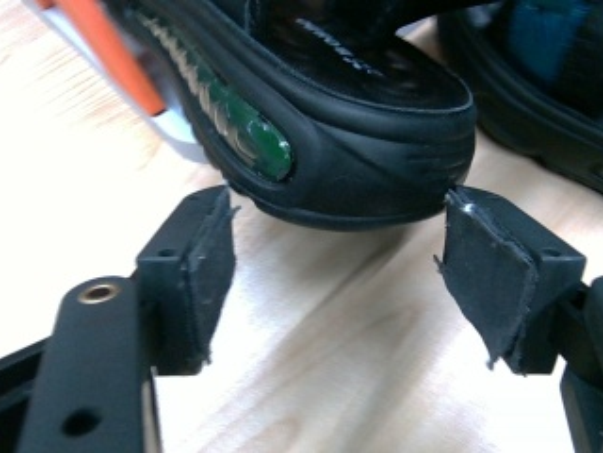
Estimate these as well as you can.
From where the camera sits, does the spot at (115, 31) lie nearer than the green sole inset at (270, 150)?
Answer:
no
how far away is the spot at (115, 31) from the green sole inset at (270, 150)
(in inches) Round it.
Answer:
roughly 4 in
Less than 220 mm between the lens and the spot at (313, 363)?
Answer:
yes
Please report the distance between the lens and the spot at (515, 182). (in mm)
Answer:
roughly 143 mm
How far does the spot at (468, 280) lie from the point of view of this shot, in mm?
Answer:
roughly 91 mm
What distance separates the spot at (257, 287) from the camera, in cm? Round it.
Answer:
roughly 13 cm
